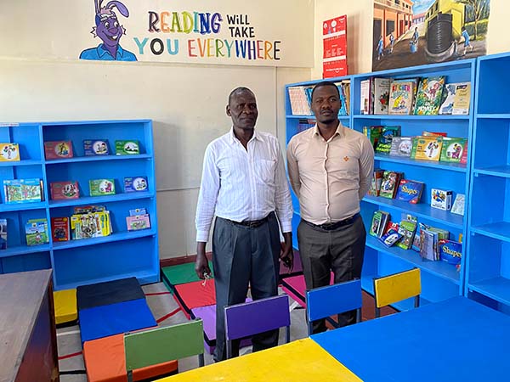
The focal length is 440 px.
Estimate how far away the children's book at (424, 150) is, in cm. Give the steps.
Edges: (412, 149), (441, 149)
True span: about 21.9 cm
Apparent span = 441 - 412 = 29 px
Distance = focal length * true span / apparent span = 440 * 21.9 / 29 = 332.3 cm
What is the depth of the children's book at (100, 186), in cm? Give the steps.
Edges: (88, 188), (115, 186)
True span: about 24.2 cm
Apparent span = sqrt((115 - 88)^2 + (188 - 186)^2) = 27 px
Distance = focal length * true span / apparent span = 440 * 24.2 / 27 = 394.4 cm
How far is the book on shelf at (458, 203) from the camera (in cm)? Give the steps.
Edges: (461, 193), (457, 214)
True span: about 15.3 cm
Apparent span = sqrt((461 - 457)^2 + (214 - 193)^2) = 21 px
Distance = focal length * true span / apparent span = 440 * 15.3 / 21 = 320.6 cm
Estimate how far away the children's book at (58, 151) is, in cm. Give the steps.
Edges: (44, 150), (73, 148)
True span: about 24.8 cm
Apparent span = sqrt((73 - 44)^2 + (150 - 148)^2) = 29 px
Distance = focal length * true span / apparent span = 440 * 24.8 / 29 = 376.3 cm
